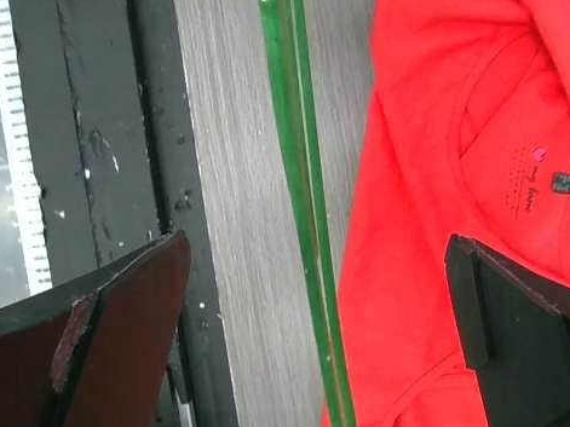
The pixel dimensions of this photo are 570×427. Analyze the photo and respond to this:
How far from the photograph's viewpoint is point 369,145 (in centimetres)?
39.2

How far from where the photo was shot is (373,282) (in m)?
0.402

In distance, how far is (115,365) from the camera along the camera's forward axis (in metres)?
0.104

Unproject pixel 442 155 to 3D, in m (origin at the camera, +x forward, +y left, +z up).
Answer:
(0.383, -0.131, 0.048)

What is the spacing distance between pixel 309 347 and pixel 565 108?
0.296 meters

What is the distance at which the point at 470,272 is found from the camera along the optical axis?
13.0 cm

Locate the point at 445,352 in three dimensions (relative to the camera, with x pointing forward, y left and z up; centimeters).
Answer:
(39.8, -13.7, -11.9)

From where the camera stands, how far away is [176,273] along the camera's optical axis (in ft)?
0.463

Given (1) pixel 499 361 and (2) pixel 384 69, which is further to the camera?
(2) pixel 384 69

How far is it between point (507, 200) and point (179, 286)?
0.316 metres

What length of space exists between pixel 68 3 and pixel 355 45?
252mm

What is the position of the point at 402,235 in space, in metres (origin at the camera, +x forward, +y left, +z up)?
(0.394, -0.099, -0.018)

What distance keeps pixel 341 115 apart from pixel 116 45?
0.206 meters

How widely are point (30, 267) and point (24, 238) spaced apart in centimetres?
2.7

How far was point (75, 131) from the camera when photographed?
16.88 inches

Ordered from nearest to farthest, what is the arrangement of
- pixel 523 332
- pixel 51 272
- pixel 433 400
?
pixel 523 332
pixel 433 400
pixel 51 272

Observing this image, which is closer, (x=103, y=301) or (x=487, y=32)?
(x=103, y=301)

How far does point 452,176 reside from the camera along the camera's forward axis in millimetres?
379

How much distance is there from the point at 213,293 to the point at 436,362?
0.208 metres

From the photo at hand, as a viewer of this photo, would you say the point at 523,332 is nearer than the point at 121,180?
Yes

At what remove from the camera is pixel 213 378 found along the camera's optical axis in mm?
454

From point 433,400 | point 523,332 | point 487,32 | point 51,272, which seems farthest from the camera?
point 51,272

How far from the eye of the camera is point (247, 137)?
41.3 cm
